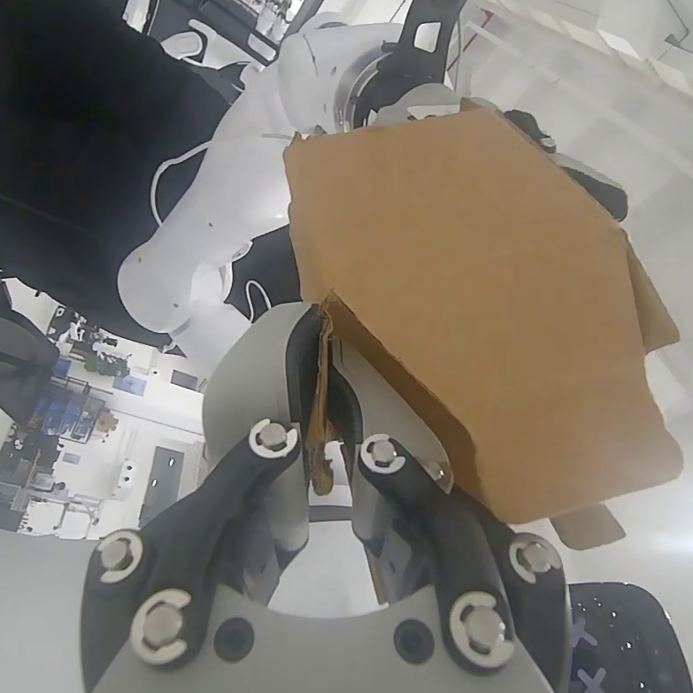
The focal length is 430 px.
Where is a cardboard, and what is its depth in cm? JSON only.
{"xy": [443, 244], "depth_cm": 11.6}
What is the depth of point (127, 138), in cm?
59.3
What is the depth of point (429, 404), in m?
0.102
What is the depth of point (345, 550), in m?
0.373
